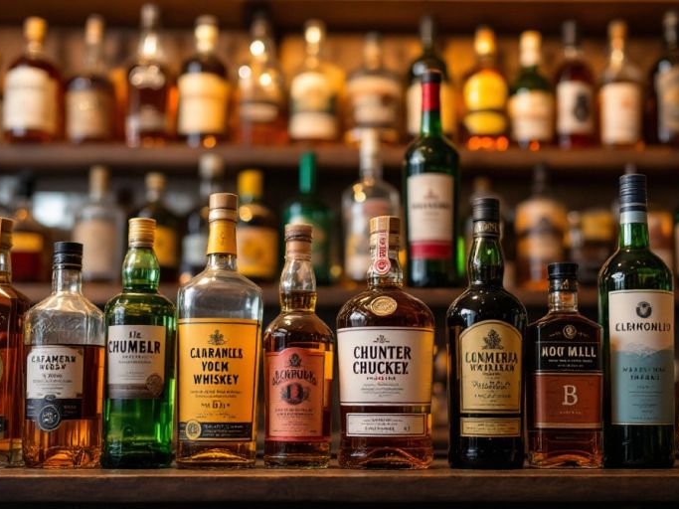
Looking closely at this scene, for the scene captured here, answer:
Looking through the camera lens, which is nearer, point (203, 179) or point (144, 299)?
point (144, 299)

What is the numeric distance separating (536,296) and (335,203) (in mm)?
619

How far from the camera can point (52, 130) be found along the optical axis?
2.37m

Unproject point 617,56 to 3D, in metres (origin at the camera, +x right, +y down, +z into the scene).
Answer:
(0.64, -0.46, 2.41)

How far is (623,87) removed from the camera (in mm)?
2295

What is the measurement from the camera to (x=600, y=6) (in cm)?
238

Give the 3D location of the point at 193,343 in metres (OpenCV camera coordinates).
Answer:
(-0.15, 0.09, 1.13)

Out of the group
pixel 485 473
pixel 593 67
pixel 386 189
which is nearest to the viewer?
pixel 485 473

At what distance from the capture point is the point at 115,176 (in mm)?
2539

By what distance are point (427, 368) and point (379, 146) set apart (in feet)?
3.71

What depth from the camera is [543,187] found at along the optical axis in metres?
2.37

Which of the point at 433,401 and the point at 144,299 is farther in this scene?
the point at 433,401

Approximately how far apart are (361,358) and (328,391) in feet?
0.19

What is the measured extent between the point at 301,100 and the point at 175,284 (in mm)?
485

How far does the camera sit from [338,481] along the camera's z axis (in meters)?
1.00

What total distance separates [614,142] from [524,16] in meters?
0.40

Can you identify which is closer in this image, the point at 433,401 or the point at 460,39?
the point at 433,401

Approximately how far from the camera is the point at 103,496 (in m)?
1.01

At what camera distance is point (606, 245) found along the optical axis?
7.77 feet

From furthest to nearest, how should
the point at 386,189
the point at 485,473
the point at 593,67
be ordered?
the point at 593,67, the point at 386,189, the point at 485,473

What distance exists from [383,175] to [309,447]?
1298mm

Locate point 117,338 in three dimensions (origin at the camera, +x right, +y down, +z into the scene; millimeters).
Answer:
(-232, 88, 1132)

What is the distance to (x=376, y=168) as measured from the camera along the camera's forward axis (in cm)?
212
